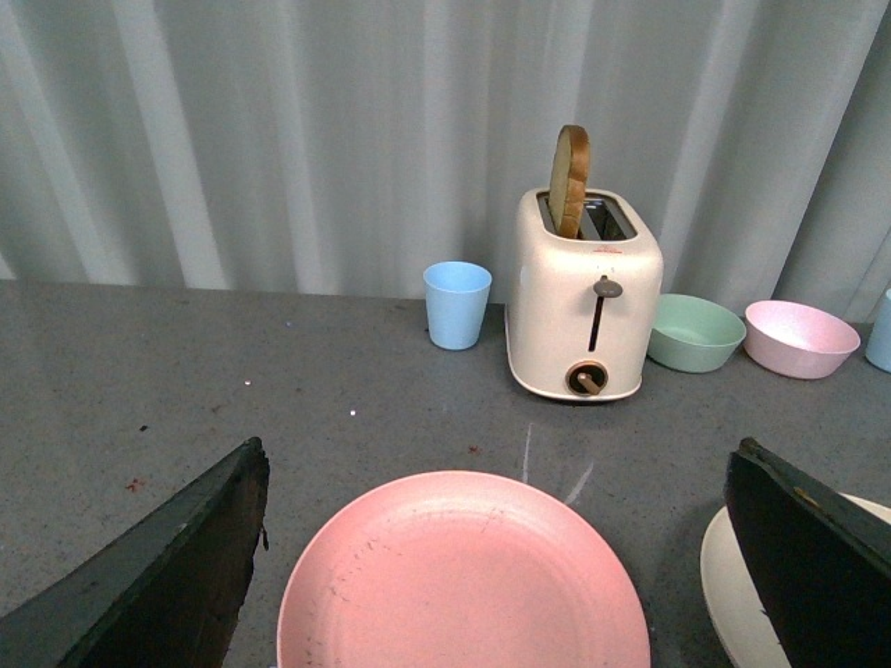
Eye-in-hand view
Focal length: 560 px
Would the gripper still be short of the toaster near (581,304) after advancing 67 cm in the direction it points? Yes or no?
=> No.
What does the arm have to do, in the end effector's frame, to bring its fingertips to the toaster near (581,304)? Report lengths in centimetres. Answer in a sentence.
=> The TCP reaches the toaster near (581,304) after a tool-frame translation of 11.5 cm right, 15.2 cm down and 37.4 cm forward.
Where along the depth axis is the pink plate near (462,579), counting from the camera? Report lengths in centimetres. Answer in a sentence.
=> The pink plate near (462,579) is at a depth of 39.4 cm.
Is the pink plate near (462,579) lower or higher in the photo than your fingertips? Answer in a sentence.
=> The pink plate near (462,579) is lower in the photo.
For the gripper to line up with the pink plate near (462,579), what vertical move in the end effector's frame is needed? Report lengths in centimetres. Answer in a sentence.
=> The TCP, moving up or down in the tool frame to center on the pink plate near (462,579), needs to go 27.4 cm down.
